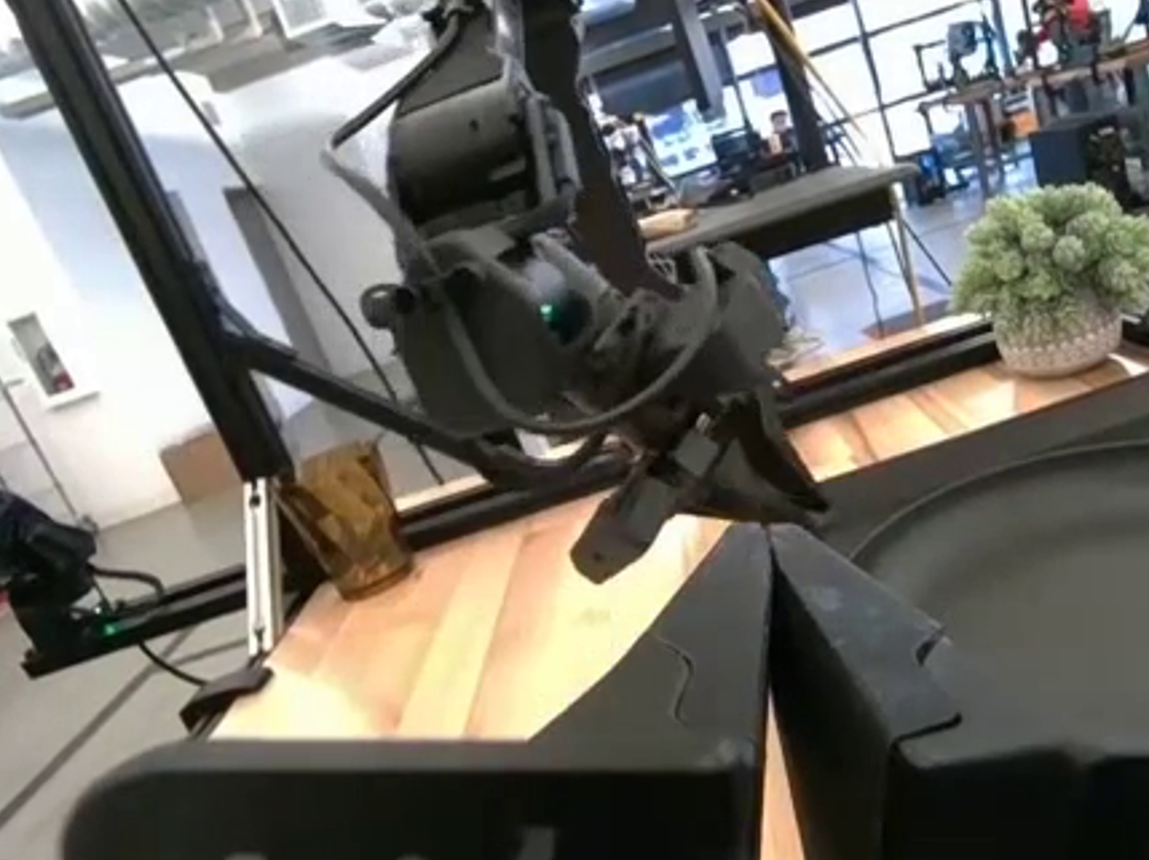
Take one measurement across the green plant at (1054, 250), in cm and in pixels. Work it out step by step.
Physical size ≈ 9.7 cm
Endpoints: (1048, 188), (1062, 315)
Size in the image = sqrt((1062 - 1048)^2 + (315 - 188)^2) = 128 px
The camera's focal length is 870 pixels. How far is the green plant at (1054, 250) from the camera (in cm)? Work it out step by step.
Depth = focal length * physical size / size in the image = 870 * 9.7 / 128 = 65.9 cm
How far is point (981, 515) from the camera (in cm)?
51.1
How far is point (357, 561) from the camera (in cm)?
71.5
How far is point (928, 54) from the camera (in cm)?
478.0
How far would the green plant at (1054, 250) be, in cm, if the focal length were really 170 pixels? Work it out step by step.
Depth = focal length * physical size / size in the image = 170 * 9.7 / 128 = 12.9 cm
